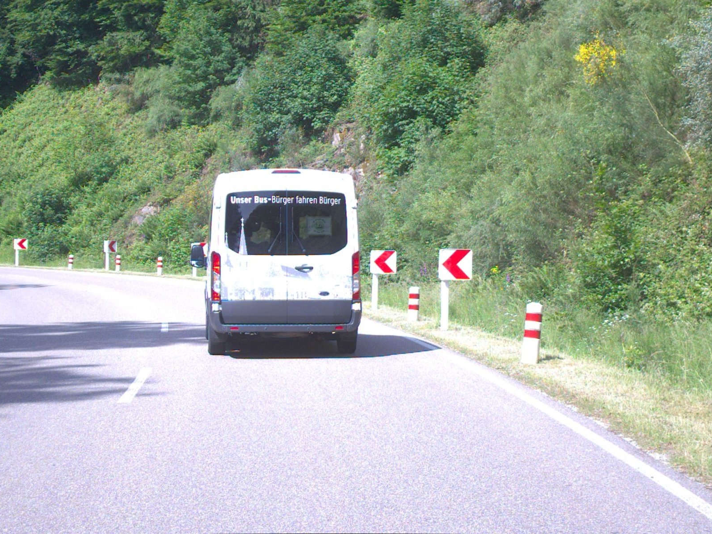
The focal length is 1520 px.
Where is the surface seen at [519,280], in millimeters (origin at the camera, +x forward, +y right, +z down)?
(34004, 3637, 292)

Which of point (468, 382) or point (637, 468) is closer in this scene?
point (637, 468)

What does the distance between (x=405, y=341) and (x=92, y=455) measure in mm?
12600

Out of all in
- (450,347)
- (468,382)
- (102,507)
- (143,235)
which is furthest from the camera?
(143,235)

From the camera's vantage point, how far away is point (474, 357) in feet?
66.1

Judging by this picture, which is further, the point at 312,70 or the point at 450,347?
the point at 312,70

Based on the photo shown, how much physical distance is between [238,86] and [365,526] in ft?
237

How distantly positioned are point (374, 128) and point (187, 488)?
57.3 m

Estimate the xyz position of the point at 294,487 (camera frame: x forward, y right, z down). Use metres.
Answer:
(9.49, -0.38, 1.36)

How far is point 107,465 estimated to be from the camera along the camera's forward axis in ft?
34.3

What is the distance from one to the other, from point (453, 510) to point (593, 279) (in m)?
19.8

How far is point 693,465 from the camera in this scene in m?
10.4

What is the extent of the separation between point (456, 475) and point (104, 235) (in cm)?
7045

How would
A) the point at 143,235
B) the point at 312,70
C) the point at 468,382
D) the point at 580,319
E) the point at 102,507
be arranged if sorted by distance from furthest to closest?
the point at 143,235 → the point at 312,70 → the point at 580,319 → the point at 468,382 → the point at 102,507

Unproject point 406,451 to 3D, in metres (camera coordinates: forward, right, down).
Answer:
(11.21, 0.37, 1.34)

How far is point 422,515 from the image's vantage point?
8576mm

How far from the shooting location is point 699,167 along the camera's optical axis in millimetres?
26835

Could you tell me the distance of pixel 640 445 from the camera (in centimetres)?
1136

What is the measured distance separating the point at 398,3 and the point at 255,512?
6619 cm

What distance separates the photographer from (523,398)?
14.9 metres

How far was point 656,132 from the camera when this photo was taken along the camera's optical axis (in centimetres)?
2709

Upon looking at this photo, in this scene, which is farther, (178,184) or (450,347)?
(178,184)

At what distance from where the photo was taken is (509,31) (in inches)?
2579
